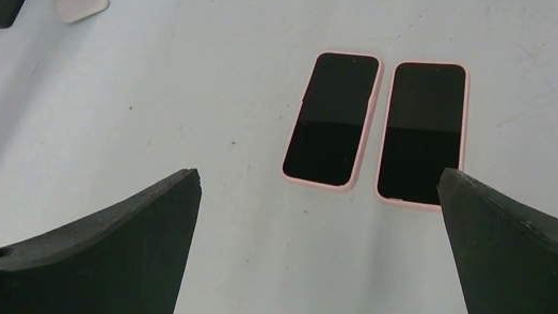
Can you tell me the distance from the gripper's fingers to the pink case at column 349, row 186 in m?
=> Around 0.246 m
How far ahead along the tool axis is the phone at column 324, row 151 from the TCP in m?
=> Around 0.161 m
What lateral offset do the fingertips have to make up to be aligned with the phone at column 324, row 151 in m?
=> 0.004 m right
